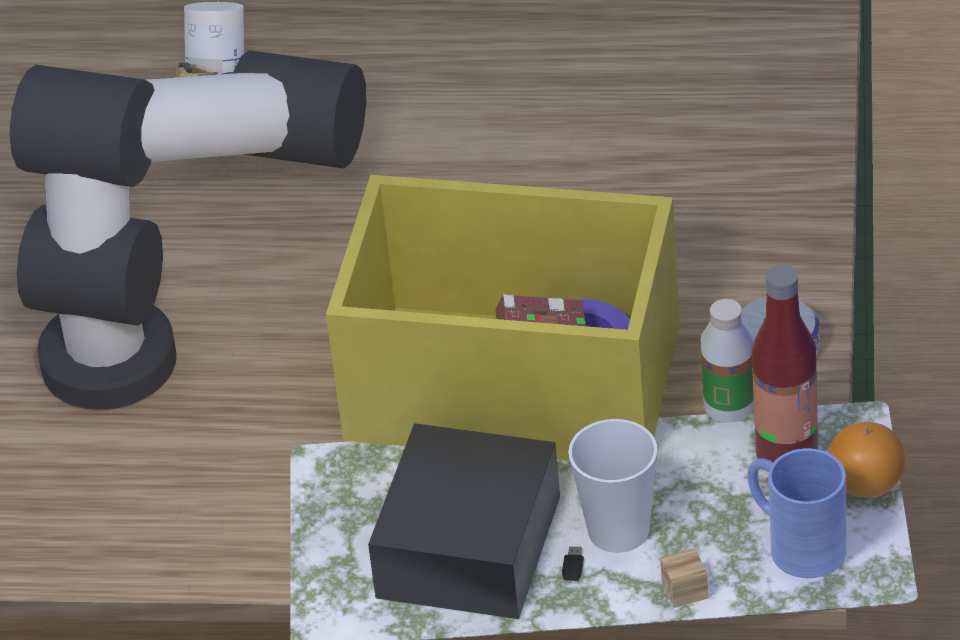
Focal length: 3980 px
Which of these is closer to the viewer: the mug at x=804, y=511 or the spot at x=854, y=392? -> Should be the mug at x=804, y=511.
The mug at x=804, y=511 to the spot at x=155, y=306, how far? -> My estimate is 0.74 m.
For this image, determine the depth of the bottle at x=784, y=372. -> Around 3.71 m.
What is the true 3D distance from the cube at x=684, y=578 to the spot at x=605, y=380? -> It's about 0.21 m.
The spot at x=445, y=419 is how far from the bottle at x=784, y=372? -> Roughly 0.34 m in a straight line.
